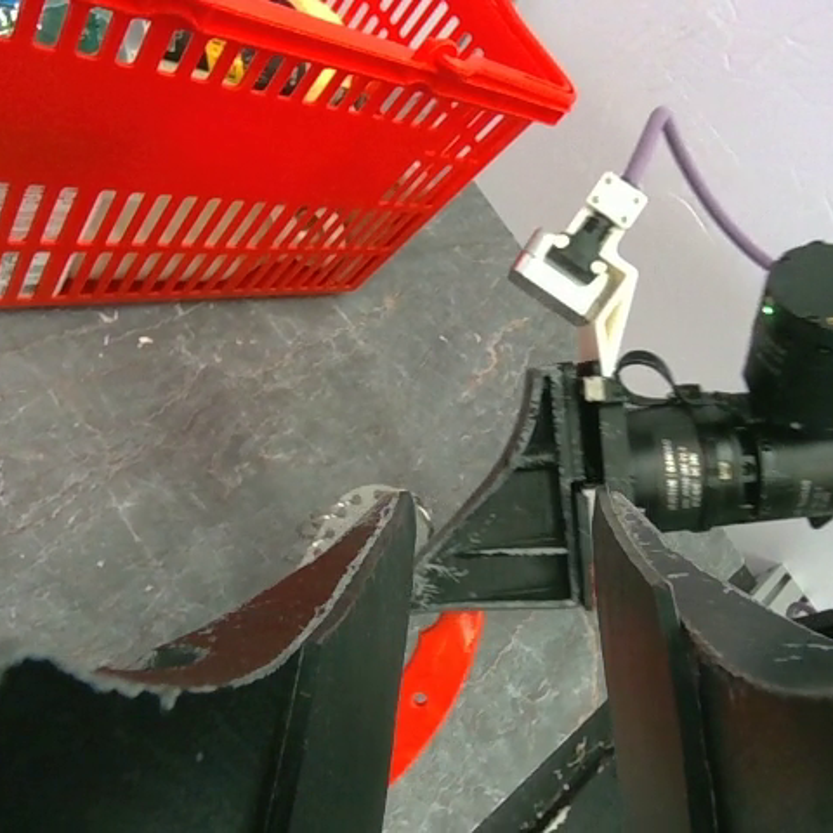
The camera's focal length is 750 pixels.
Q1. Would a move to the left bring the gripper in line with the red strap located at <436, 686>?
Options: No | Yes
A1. Yes

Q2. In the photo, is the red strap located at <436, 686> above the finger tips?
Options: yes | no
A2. no

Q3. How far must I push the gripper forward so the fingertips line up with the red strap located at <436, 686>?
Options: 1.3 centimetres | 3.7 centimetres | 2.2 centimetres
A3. 3.7 centimetres

